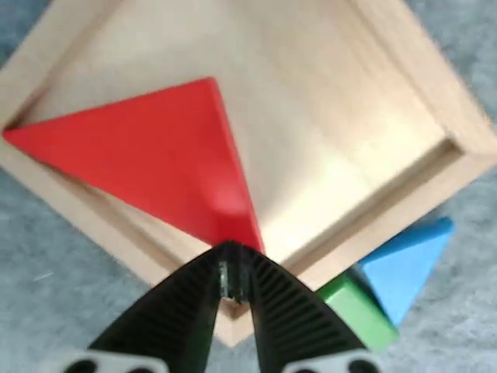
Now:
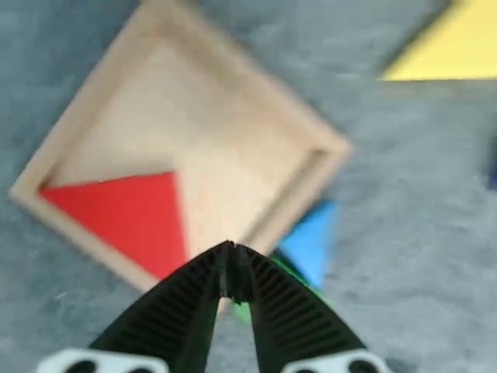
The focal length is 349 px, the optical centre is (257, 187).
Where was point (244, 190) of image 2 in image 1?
[326, 182]
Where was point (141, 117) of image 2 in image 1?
[182, 37]
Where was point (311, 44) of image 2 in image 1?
out of view
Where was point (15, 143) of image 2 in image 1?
out of view
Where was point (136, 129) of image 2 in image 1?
[171, 56]
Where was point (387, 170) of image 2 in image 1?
out of view
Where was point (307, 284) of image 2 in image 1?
[383, 320]
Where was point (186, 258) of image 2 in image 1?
hidden
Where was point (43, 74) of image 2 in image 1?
out of view
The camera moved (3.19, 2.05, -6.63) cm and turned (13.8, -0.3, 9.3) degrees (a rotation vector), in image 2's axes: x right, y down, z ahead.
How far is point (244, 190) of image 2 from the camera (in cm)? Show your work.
In image 1: (326, 182)
Lens distortion: small
Without the rotation = (326, 182) rotated by (-13.8, 0.3, -9.3) degrees = (335, 255)
Shift in x = 335 - 244 = 91 px
Pixels from centre = 335 - 257 = 78 px
Depth = (focal length × move right - pixels from centre × move ahead) / shift = (349 × 3.19 - 78 × (-6.63)) / 91 = (1113.31 - (-517.14)) / 91 = 1630.45 / 91 = 17.9 cm
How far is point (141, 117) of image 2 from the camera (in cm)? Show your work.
In image 1: (182, 37)
Lens distortion: small
Without the rotation = (182, 37) rotated by (-13.8, 0.3, -9.3) degrees = (174, 141)
Shift in x = 174 - 141 = 33 px
Pixels from centre = 174 - 257 = -83 px
Depth = (focal length × move right - pixels from centre × move ahead) / shift = (349 × 3.19 - (-83) × (-6.63)) / 33 = (1113.31 - 550.29) / 33 = 563.02 / 33 = 17.1 cm
